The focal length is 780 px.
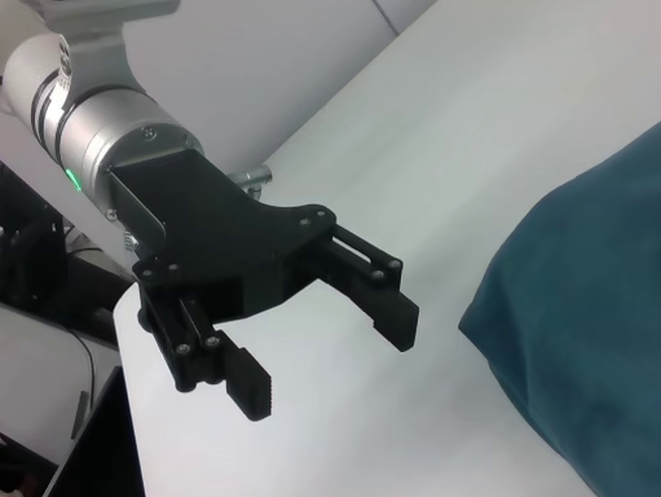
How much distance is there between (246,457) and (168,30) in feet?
1.582

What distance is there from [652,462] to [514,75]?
0.366 metres

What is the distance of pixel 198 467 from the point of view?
0.519 meters

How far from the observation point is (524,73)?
597mm

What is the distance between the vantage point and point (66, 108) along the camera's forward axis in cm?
38.6

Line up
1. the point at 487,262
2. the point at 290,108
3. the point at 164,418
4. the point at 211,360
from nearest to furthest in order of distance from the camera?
the point at 211,360 < the point at 487,262 < the point at 164,418 < the point at 290,108

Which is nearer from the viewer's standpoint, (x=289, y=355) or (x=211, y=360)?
(x=211, y=360)

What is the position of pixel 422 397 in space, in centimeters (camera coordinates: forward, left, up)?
(42.4, -5.0, -8.1)

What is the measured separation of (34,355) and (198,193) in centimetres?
167.7

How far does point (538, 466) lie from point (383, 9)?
0.623m

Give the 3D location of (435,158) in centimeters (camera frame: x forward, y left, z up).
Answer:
(59.5, -8.0, 6.8)

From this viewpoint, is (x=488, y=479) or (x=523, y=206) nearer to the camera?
(x=488, y=479)

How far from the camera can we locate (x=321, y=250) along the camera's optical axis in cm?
31.8

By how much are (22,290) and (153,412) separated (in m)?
1.313

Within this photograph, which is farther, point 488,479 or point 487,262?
point 487,262

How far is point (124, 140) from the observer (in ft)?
1.179

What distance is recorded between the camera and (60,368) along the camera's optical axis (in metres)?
1.871

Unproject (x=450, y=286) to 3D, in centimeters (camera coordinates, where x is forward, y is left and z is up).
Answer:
(47.3, -7.3, -2.3)

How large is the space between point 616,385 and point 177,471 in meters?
0.308

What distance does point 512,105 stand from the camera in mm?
573

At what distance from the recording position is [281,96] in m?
0.859

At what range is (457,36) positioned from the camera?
726 millimetres

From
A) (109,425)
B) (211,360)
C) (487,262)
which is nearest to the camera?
(211,360)
